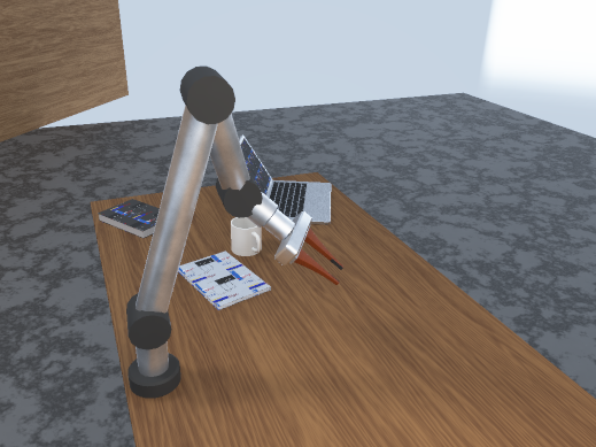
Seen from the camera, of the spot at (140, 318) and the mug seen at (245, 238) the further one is the mug seen at (245, 238).
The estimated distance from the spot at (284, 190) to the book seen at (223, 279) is 0.6 meters.
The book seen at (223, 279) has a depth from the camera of 1.3 meters.
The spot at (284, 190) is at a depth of 1.8 meters.
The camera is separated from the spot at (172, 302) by 1.2 meters.
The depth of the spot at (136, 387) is 0.9 meters.
